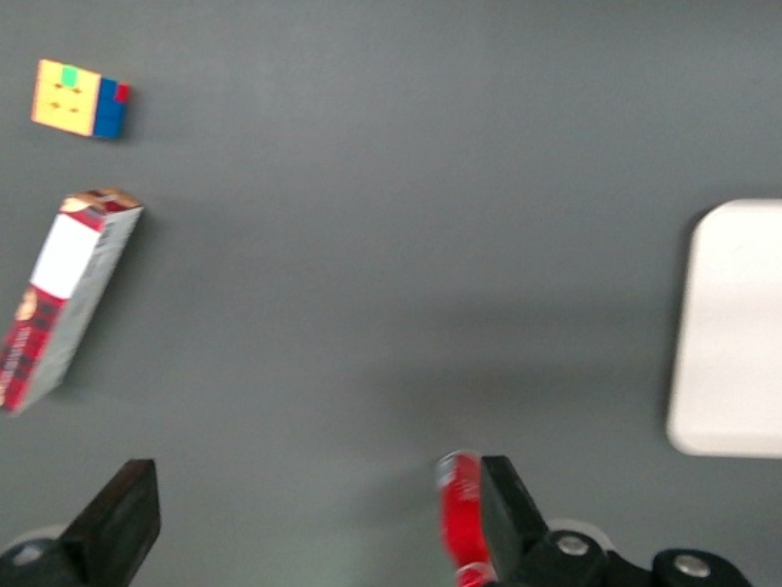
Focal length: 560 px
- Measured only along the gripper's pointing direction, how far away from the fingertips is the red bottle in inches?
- 11.3 in
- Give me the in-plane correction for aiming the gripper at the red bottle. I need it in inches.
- 4.3 in right, 8.5 in down
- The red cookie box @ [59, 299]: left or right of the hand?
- left
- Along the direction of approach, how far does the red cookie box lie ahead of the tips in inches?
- 14.0 in
